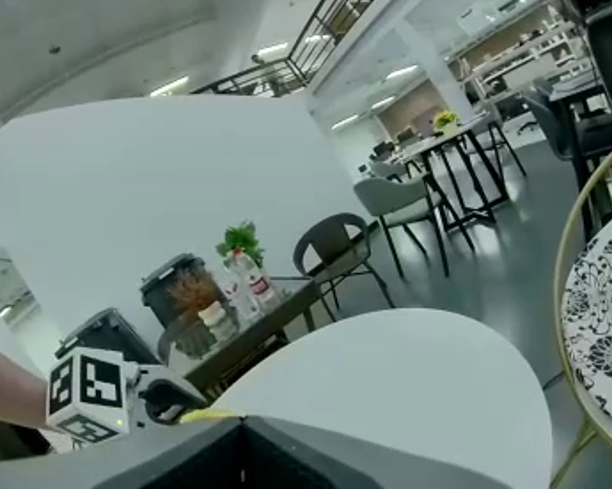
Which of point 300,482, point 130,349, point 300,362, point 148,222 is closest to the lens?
point 300,482

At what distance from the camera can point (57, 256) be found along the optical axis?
1988 mm

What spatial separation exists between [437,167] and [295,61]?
3.78 m

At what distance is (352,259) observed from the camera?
6.262ft

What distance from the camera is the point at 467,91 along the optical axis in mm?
3696

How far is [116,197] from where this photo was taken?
2340mm

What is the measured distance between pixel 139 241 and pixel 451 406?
2.82m

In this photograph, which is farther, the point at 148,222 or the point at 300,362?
the point at 148,222

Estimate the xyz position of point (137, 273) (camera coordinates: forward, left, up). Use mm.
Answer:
(2314, 1662, -251)

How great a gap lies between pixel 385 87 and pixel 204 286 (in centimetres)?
640.7

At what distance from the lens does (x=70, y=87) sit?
4.07 metres

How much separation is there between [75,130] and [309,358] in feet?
11.23

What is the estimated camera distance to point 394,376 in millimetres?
316

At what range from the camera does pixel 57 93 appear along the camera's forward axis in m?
3.93

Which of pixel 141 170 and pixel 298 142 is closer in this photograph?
pixel 141 170

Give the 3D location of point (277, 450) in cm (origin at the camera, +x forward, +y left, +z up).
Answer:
(6.6, 0.6, -6.2)

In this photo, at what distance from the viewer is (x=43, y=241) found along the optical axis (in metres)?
1.94

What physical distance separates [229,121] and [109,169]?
147.7 cm

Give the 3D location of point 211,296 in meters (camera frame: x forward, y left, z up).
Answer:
(1.091, 0.404, -0.222)

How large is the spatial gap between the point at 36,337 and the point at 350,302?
17.597 feet

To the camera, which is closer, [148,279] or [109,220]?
[148,279]

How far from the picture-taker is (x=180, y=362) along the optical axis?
0.88 metres

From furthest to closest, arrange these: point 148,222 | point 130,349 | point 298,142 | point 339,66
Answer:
point 339,66 → point 298,142 → point 148,222 → point 130,349
